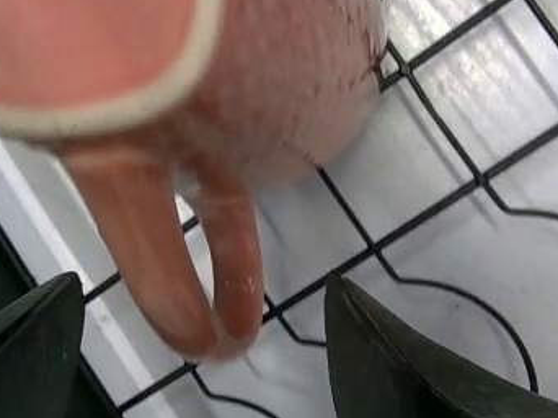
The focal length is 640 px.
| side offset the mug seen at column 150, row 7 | 0.5 cm to the left |
